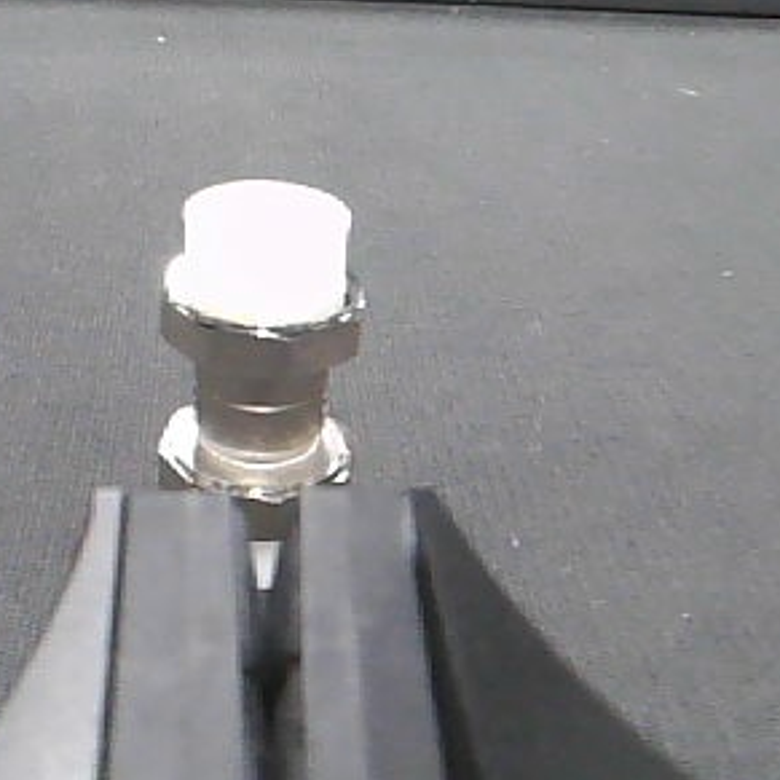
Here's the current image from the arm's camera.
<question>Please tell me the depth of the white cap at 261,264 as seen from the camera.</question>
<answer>308 millimetres</answer>
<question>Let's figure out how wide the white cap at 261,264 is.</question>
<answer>37 millimetres</answer>
